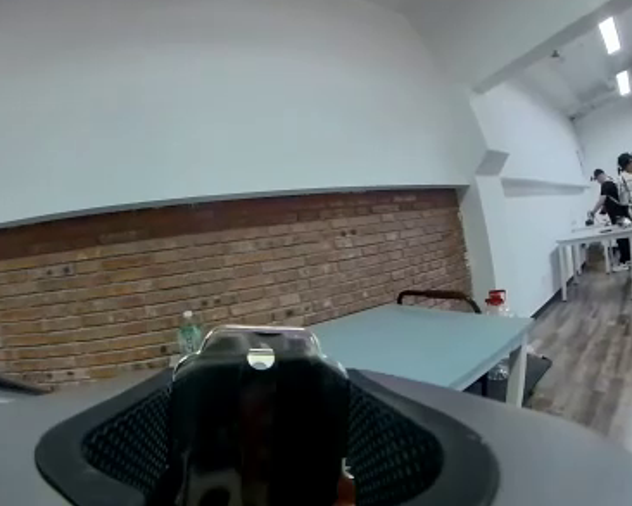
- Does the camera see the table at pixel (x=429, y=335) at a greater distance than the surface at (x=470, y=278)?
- No.
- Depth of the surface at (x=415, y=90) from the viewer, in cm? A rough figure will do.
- 167 cm or so.
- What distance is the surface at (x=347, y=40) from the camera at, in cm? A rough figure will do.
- Maybe 146 cm.
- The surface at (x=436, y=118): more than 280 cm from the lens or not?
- No.
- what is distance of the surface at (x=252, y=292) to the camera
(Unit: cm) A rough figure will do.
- Estimated at 116 cm.
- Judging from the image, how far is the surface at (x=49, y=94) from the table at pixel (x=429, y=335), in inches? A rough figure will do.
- Around 74 in.
